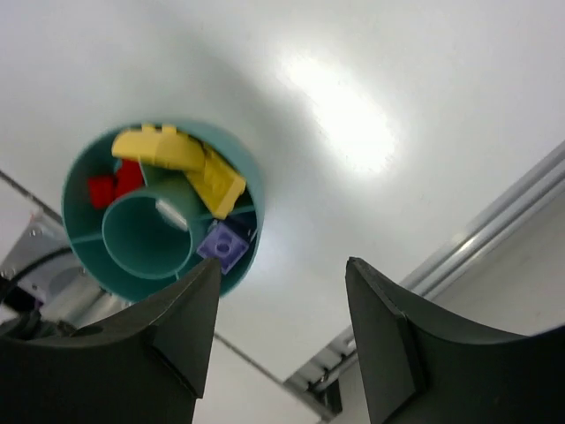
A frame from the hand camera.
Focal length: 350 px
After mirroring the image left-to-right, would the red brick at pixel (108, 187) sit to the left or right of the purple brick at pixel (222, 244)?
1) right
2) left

1) right

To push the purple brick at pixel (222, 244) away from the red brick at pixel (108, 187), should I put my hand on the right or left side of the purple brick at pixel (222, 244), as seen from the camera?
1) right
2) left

2) left

